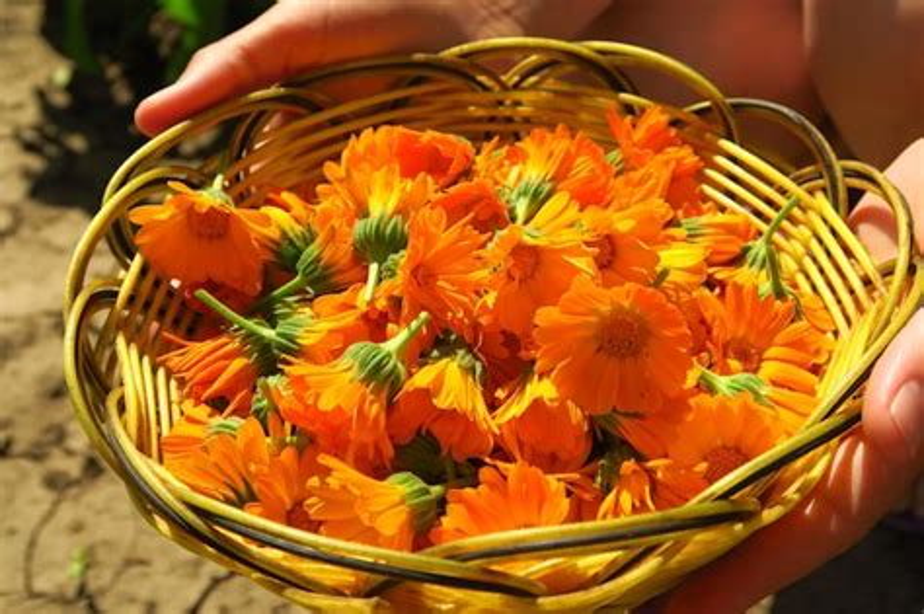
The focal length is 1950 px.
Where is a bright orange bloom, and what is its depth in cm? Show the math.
Location: (615, 347)
Edge pixels: (537, 330), (691, 363)
Apparent size = √((691 − 537)² + (363 − 330)²) = 157 px
Actual size ≈ 4.8 cm
Distance = focal length × actual size / apparent size = 1950 × 4.8 / 157 = 59.6 cm
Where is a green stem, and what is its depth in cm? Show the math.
Location: (234, 316)
Edge pixels: (195, 291), (273, 340)
Apparent size = √((273 − 195)² + (340 − 291)²) = 92 px
Actual size ≈ 3.0 cm
Distance = focal length × actual size / apparent size = 1950 × 3.0 / 92 = 63.6 cm
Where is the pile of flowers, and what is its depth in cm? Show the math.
Location: (480, 336)
Edge pixels: (164, 359), (825, 318)
Apparent size = √((825 − 164)² + (359 − 318)²) = 662 px
Actual size ≈ 20.9 cm
Distance = focal length × actual size / apparent size = 1950 × 20.9 / 662 = 61.6 cm
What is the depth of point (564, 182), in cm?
65.1
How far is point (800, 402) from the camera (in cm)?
60.8
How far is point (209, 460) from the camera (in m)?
0.597
